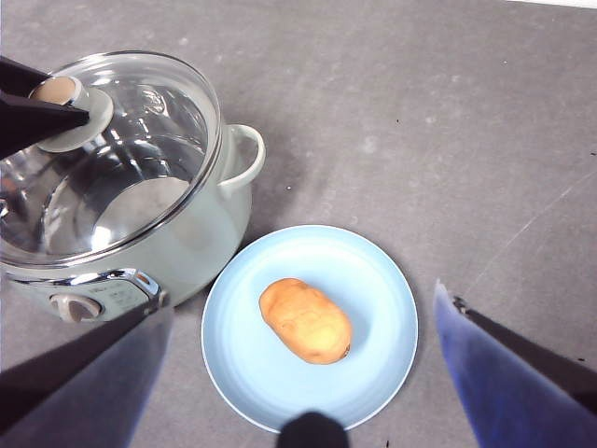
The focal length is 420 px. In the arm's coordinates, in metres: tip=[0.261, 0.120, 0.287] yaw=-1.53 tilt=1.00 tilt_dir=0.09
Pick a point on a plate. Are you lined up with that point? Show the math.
Plate: pixel (373, 281)
Where the gripper would land if lowered vertically: (326, 442)
Gap right in the image ≈ 0.051 m
Gap up in the image ≈ 0.140 m
Image right, in the arm's axes = (cos(yaw), sin(yaw)) = (cos(-1.53), sin(-1.53)) = (0.041, -0.999)
Image up, in the arm's axes = (-sin(yaw), cos(yaw)) = (0.999, 0.041)
Move = gap right × image right + gap up × image up = 0.051 × (0.041, -0.999) + 0.140 × (0.999, 0.041) = (0.142, -0.045) m
Goal = tip + move = (0.261, 0.120) + (0.142, -0.045) = (0.403, 0.075) m
Distance to move = √(0.142² + (-0.045)²) = 0.149 m
Lined up (within 0.02 m)? 0.149 ≥ 0.02, so no
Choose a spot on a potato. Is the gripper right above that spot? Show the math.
Potato: pixel (305, 320)
Where the gripper would land if lowered vertically: (326, 442)
Gap right in the image ≈ -0.015 m
Gap up in the image ≈ 0.083 m
Image right, in the arm's axes = (cos(yaw), sin(yaw)) = (cos(-1.53), sin(-1.53)) = (0.041, -0.999)
Image up, in the arm's axes = (-sin(yaw), cos(yaw)) = (0.999, 0.041)
Move = gap right × image right + gap up × image up = -0.015 × (0.041, -0.999) + 0.083 × (0.999, 0.041) = (0.082, 0.018) m
Goal = tip + move = (0.261, 0.120) + (0.082, 0.018) = (0.343, 0.138) m
Distance to move = √(0.082² + 0.018²) = 0.084 m
Lined up (within 0.02 m)? 0.084 ≥ 0.02, so no
